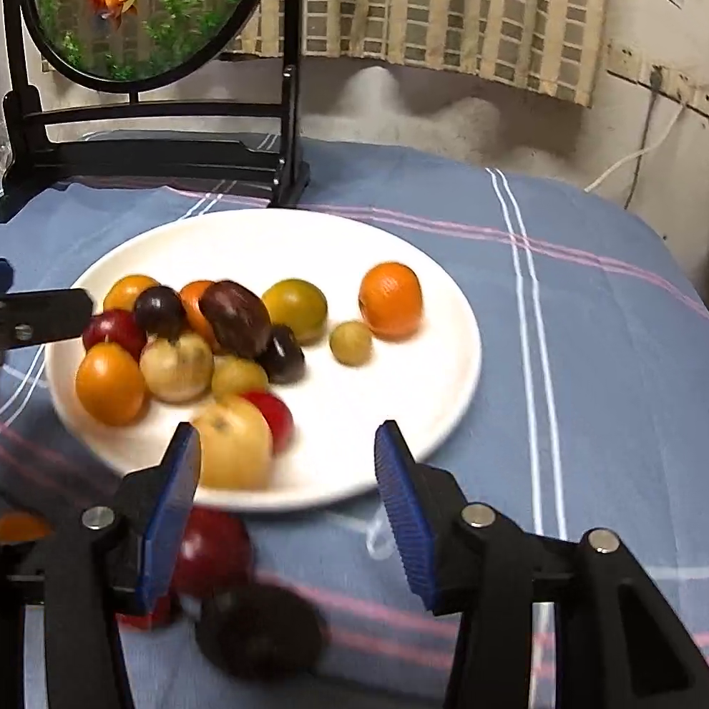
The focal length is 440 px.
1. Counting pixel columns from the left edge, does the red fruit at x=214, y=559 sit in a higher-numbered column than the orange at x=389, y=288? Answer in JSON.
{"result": "no"}
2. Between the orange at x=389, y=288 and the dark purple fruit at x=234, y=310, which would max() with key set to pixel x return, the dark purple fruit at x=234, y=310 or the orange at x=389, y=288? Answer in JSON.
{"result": "the orange"}
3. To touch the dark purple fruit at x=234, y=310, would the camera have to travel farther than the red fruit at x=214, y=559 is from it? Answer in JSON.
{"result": "yes"}
